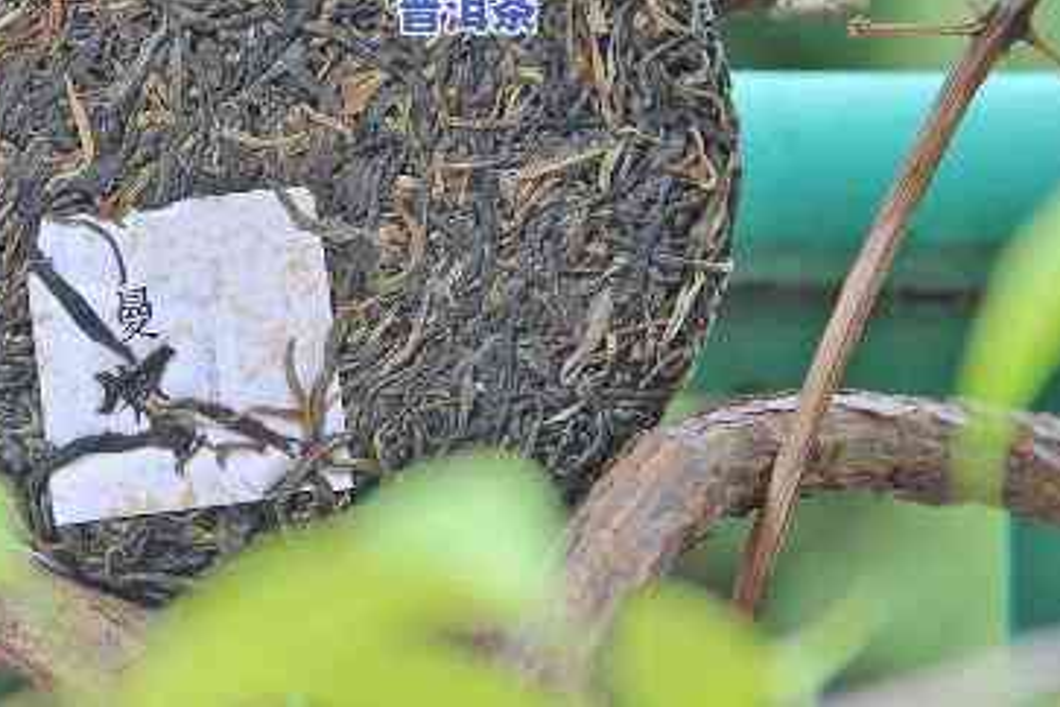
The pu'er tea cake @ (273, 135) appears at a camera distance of 0.74m.
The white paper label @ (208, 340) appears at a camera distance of 0.74m.
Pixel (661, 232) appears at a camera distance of 0.75m.
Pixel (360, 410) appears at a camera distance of 0.75m.
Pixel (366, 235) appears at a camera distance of 0.75m.
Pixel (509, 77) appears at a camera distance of 0.75m.
